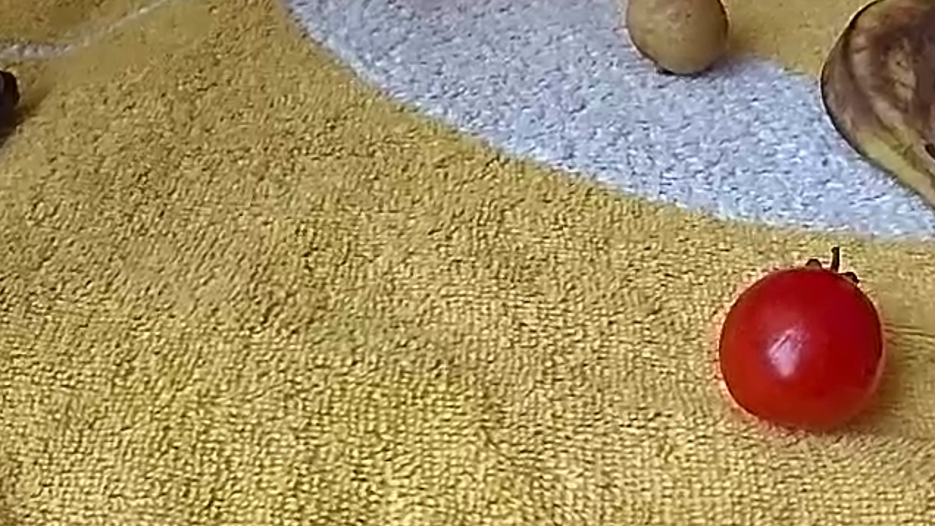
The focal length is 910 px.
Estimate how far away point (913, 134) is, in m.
0.20
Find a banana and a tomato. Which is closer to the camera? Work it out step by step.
Banana: pixel (915, 49), depth ≈ 20.8 cm
Tomato: pixel (800, 347), depth ≈ 14.5 cm
Depths: 14.5 < 20.8
Closer to the camera: tomato
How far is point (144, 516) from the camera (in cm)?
13.1
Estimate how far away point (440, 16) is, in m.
0.24
